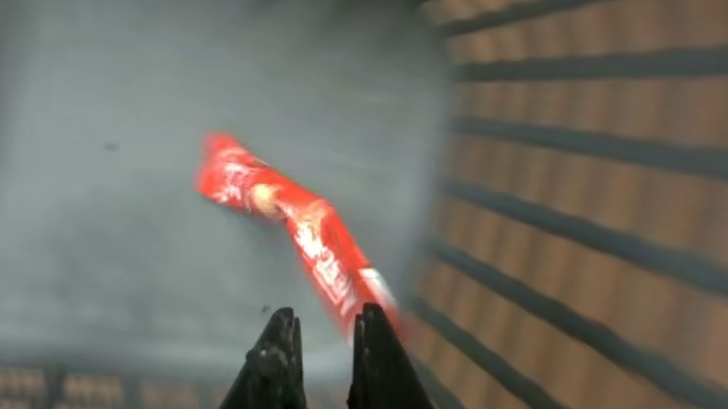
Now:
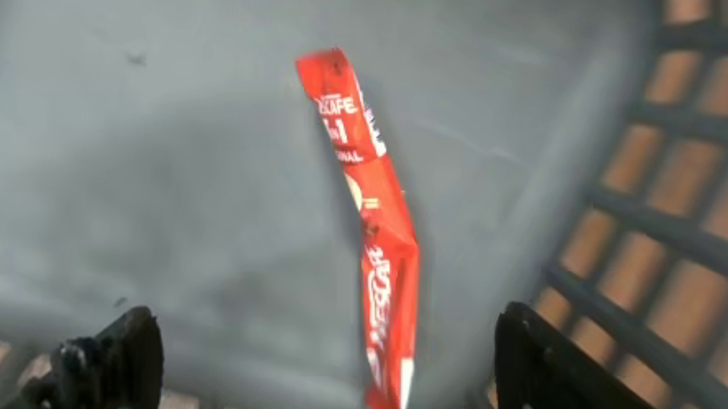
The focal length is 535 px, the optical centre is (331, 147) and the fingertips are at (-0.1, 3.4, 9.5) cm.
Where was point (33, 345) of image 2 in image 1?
[63, 367]
